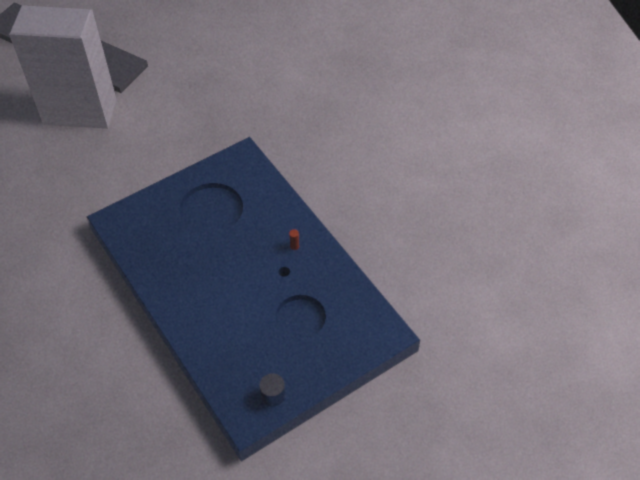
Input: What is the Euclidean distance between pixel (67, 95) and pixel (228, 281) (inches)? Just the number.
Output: 5.9
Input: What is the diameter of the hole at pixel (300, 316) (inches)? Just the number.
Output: 1.0
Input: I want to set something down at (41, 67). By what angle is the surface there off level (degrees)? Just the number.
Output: 90
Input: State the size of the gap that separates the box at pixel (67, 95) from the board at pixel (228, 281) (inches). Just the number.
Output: 2.4
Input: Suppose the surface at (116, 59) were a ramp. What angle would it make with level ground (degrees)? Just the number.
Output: 0
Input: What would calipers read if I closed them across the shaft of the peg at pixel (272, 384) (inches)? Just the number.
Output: 0.4
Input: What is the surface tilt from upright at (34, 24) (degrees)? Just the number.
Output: 90
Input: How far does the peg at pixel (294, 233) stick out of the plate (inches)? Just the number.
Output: 0.5
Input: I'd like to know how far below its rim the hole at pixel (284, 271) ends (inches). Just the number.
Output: 0.3
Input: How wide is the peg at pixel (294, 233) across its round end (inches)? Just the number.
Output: 0.2
